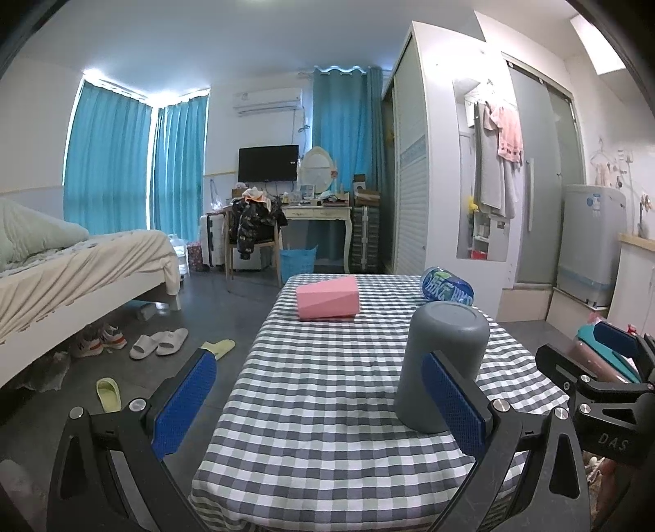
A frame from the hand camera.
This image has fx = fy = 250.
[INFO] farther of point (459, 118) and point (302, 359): Point (459, 118).
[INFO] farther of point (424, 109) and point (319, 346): Point (424, 109).
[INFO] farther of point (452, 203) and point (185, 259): Point (185, 259).
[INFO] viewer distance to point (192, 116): 2.64 meters.
